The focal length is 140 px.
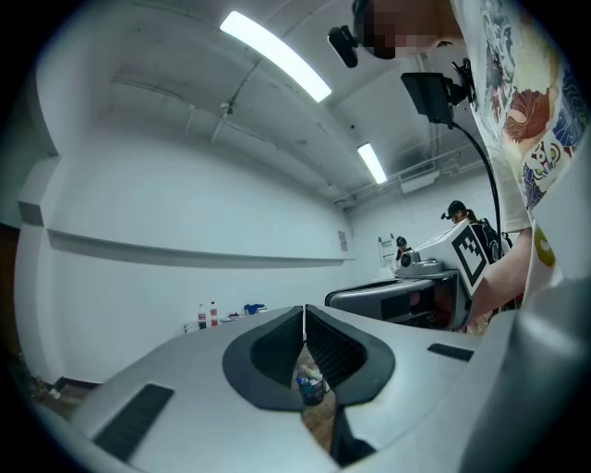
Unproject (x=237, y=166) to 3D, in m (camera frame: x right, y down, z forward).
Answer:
(-0.947, -1.080, 1.905)

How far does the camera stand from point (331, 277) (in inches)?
121.27

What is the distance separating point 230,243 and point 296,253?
109.8 centimetres

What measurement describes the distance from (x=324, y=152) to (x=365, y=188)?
1492mm

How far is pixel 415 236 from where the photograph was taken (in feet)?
9.545

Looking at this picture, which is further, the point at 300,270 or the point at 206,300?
the point at 300,270

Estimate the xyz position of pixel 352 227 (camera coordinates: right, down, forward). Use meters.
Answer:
(1.630, -0.292, 4.166)

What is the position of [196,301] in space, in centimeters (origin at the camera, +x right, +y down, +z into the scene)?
(-111.8, 69.9, 123.1)

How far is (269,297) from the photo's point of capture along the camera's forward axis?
1.885 meters

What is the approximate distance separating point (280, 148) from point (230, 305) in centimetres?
234.2

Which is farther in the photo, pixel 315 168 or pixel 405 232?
pixel 405 232

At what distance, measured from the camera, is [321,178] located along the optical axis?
8.956 feet

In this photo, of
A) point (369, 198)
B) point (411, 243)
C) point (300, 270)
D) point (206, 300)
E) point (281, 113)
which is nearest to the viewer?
point (206, 300)

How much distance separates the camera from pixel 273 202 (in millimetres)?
2249

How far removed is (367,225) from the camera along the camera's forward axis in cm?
381.7

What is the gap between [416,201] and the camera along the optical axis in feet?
9.652

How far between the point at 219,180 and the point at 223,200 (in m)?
0.295

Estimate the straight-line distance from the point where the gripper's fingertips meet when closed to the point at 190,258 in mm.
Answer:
1731

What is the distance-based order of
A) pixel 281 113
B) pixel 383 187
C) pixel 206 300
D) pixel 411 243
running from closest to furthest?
pixel 206 300 → pixel 281 113 → pixel 411 243 → pixel 383 187

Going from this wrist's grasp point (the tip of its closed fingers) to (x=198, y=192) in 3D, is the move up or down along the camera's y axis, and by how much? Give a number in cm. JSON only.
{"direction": "up", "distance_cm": 58.6}

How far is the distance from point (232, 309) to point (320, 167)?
2.982 meters

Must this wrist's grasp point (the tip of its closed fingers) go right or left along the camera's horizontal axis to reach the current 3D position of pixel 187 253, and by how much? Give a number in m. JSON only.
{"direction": "left", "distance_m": 1.253}

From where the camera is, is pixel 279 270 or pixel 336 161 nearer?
pixel 279 270

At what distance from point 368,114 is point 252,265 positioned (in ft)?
9.911

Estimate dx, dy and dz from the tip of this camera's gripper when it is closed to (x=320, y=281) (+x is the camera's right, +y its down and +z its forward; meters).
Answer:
(0.427, 0.854, 2.660)

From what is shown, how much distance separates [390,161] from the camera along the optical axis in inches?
106.06

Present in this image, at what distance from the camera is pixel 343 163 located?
2691mm
